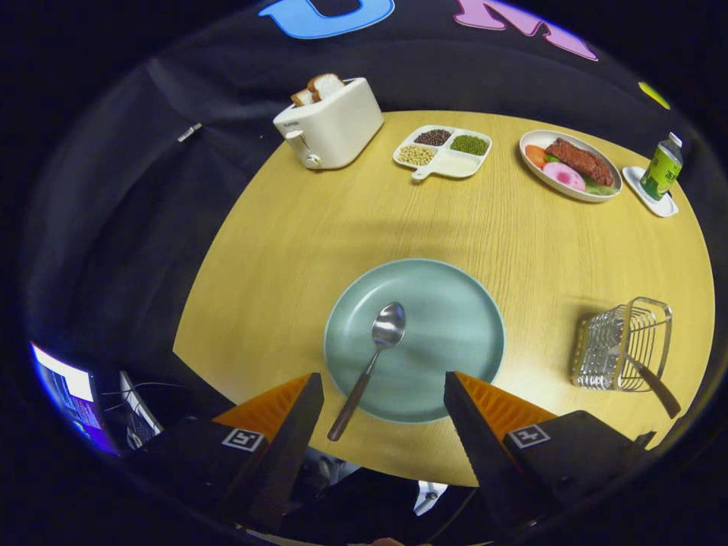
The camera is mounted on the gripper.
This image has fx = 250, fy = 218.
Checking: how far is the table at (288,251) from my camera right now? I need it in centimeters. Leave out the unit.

39.8

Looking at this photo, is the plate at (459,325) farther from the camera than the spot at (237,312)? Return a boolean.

False

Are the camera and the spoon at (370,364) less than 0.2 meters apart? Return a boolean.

False

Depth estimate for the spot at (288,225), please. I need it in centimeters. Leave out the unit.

43.3

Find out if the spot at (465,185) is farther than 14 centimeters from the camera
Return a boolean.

True

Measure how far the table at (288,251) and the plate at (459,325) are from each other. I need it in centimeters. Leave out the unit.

29.2

